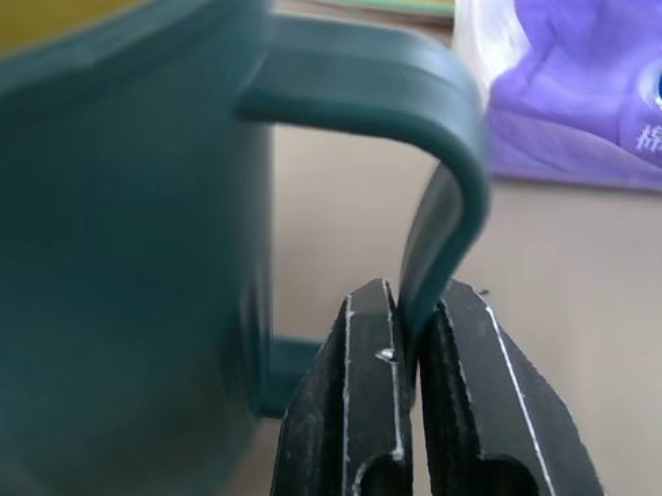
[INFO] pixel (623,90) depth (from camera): 15.8 centimetres
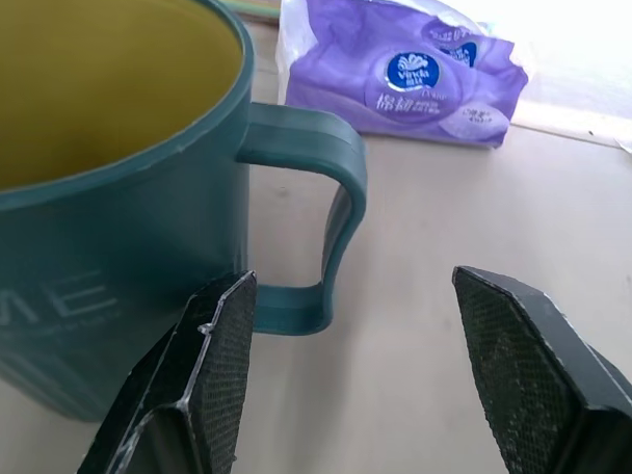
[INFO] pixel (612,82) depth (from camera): 29.8 centimetres
